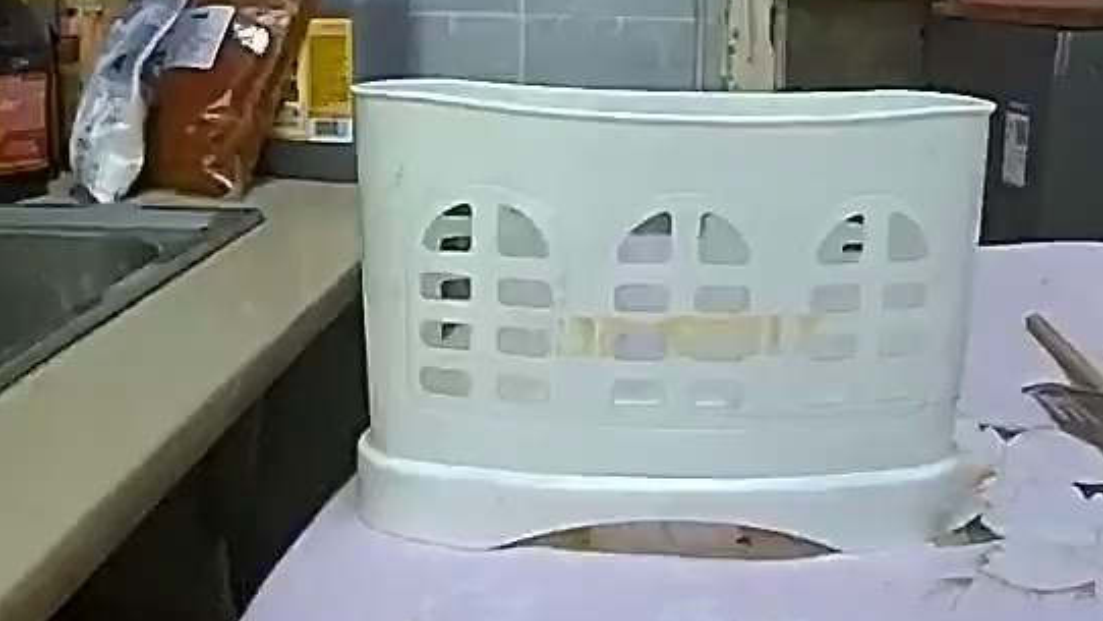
What's the span of the white slotted utensil holder located at [672, 308] along its longest direction, in inches?
Maybe 7.0 inches.
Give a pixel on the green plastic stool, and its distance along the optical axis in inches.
I can't answer that: there isn't a green plastic stool in the photo.
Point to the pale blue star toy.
I don't see any pale blue star toy in this image.
